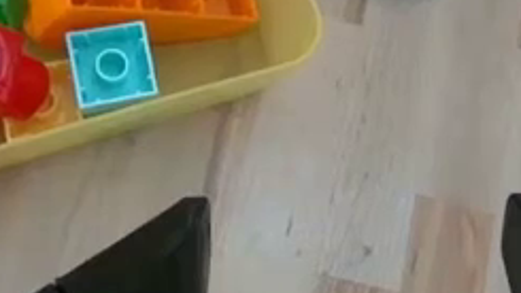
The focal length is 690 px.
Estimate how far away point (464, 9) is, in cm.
37.9
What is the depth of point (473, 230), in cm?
34.9
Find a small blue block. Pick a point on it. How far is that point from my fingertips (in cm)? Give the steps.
Where the fingertips would meet: at (365, 221), depth ≈ 11.0 cm
Small blue block: at (109, 49), depth ≈ 29.1 cm
Ahead = object depth − fingertip depth = 29.1 − 11.0 = 18.1 cm
Right of the fingertips ≈ -9.1 cm
Down from the fingertips ≈ -4.1 cm
Total distance = √(ahead² + right² + down²) = √(18.1² + (-9.1)² + (-4.1)²) = 20.7 cm
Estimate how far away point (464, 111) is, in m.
0.36
